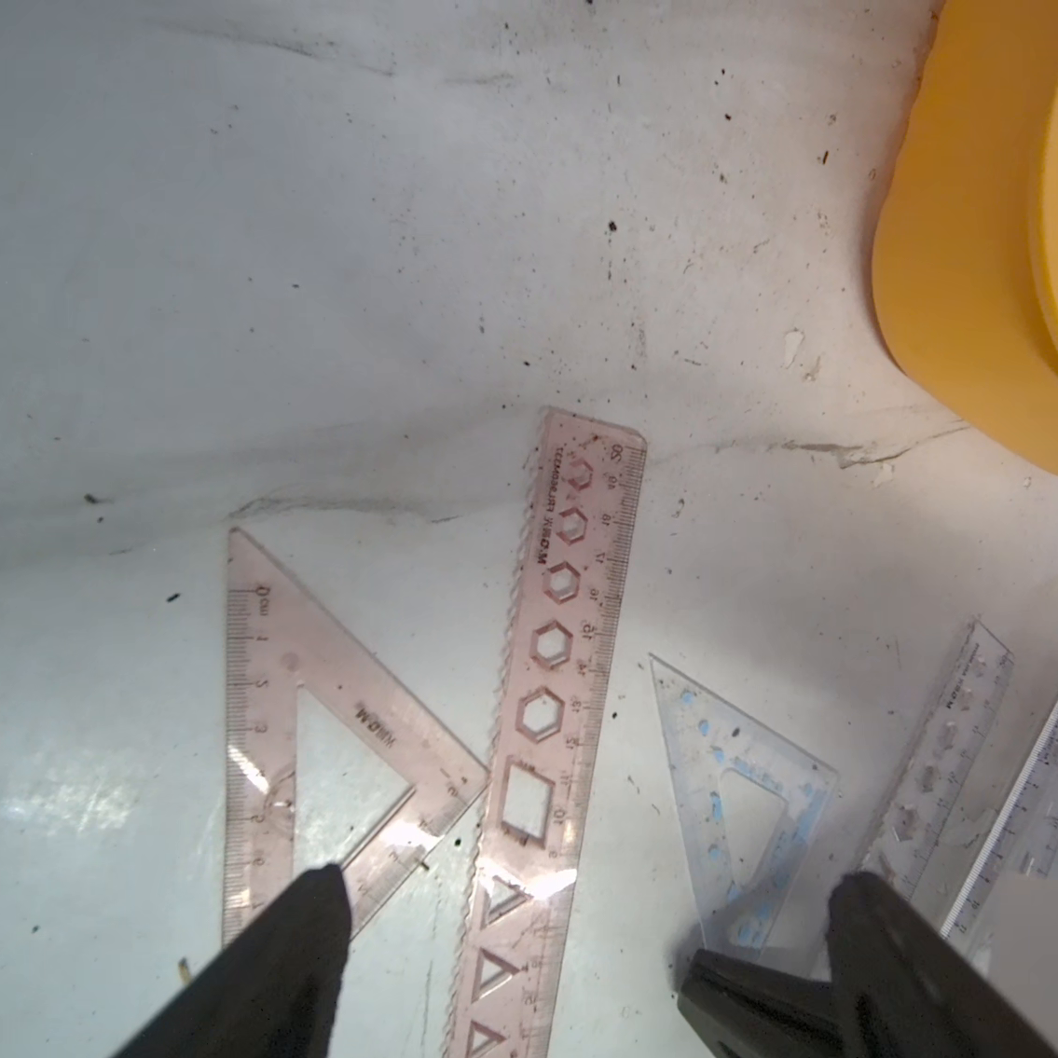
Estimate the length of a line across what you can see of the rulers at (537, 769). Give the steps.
Real size: about 3.0 cm
Endpoints: (490, 762), (593, 779)
Apparent size = sqrt((593 - 490)^2 + (779 - 762)^2) = 104 px
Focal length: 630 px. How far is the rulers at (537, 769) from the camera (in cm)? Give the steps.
Distance from the camera = focal length * real size / apparent size = 630 * 3.0 / 104 = 18.2 cm
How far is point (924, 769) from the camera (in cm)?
23.6
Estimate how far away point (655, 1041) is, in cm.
19.7
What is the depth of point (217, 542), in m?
0.139
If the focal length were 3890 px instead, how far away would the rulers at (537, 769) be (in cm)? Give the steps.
Distance from the camera = focal length * real size / apparent size = 3890 * 3.0 / 104 = 112.2 cm
